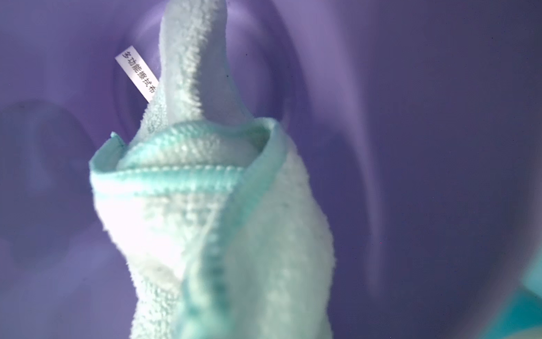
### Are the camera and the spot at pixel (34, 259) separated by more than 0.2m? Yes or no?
No.

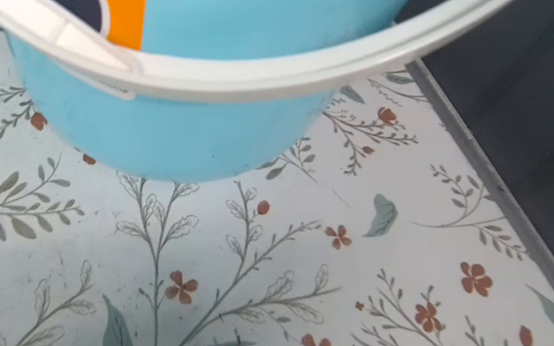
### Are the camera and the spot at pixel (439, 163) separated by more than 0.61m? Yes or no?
No.

